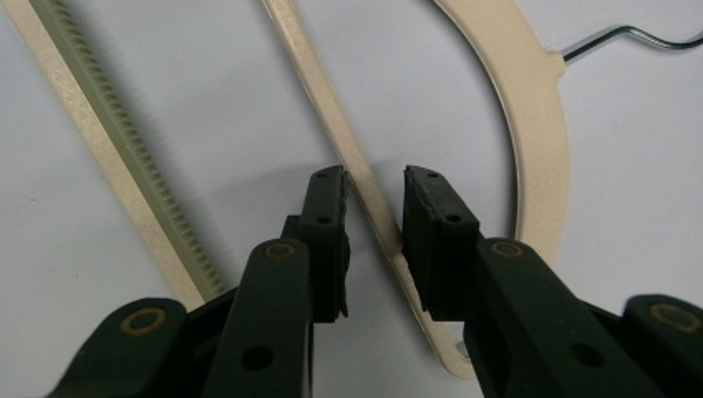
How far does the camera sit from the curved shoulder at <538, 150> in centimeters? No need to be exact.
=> 12
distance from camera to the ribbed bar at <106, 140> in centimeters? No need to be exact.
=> 10
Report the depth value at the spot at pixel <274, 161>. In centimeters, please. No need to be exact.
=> 11
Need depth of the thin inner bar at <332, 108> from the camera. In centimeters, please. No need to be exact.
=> 11
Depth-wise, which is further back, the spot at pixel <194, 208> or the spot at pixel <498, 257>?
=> spot at pixel <194, 208>
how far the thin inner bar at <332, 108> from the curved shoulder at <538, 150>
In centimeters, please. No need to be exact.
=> 7
